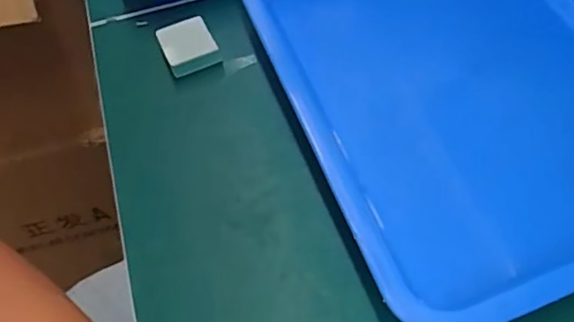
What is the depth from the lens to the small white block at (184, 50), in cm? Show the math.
Edges: (163, 56), (213, 37)
True size across the view ~ 3.9 cm
Size in the image = sqrt((213 - 163)**2 + (56 - 37)**2) = 53 px
Focal length ~ 530 px
Distance = focal length * true size / size in the image = 530 * 3.9 / 53 = 39.0 cm
